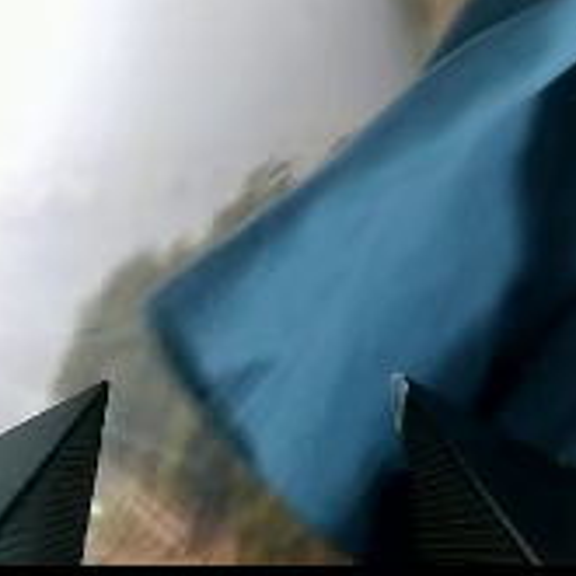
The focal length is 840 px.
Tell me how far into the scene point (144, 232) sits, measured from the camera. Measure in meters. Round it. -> Approximately 0.18 meters.
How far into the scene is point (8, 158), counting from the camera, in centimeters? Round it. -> Approximately 16 centimeters.
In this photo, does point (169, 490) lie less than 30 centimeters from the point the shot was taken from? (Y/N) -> Y.
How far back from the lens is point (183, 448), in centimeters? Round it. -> Approximately 21 centimeters.
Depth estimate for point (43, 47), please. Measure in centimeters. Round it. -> Approximately 16 centimeters.
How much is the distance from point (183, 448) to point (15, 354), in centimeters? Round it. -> Approximately 6 centimeters.
